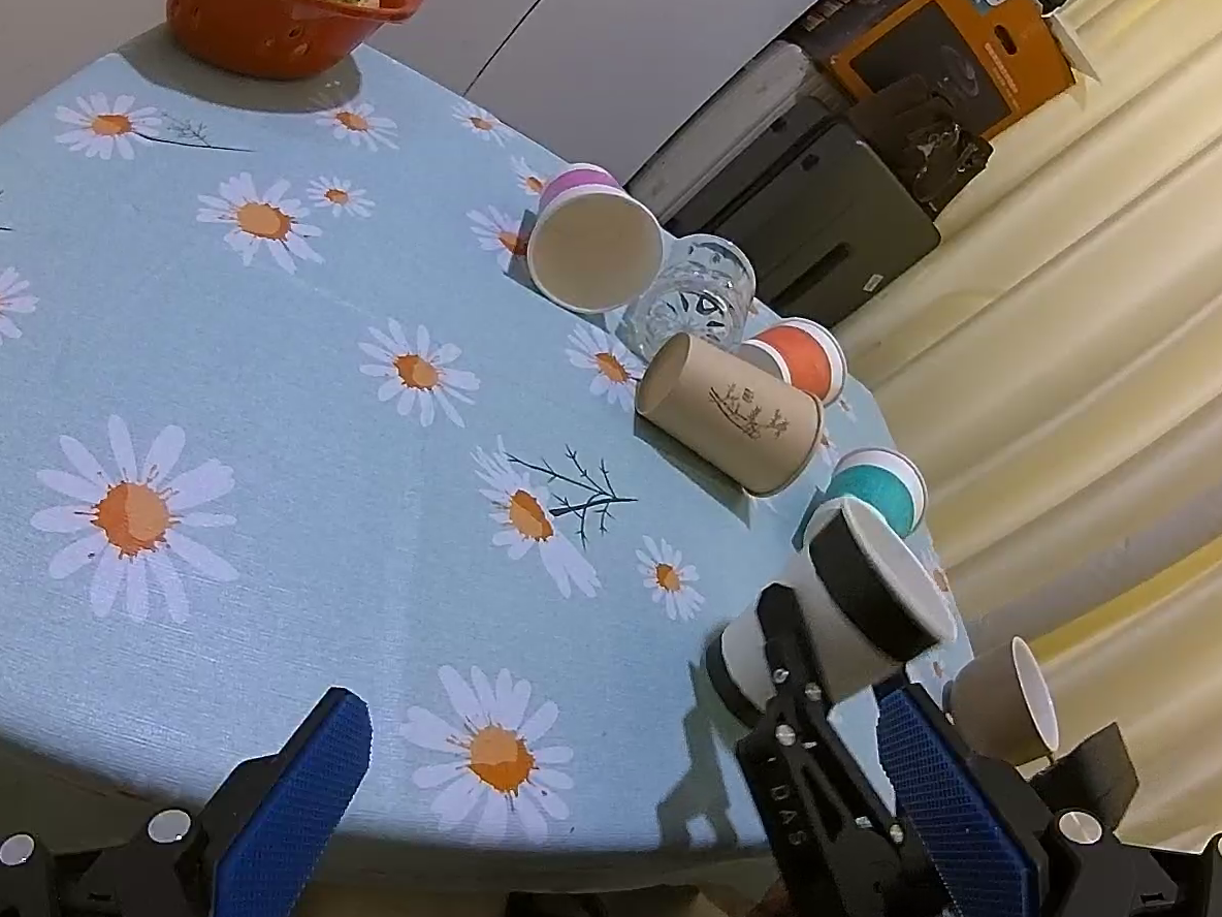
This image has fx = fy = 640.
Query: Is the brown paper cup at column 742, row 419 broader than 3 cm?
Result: yes
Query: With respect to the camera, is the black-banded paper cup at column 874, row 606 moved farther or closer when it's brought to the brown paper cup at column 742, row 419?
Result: farther
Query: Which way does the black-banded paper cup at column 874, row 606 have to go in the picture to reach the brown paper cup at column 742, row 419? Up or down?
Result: up
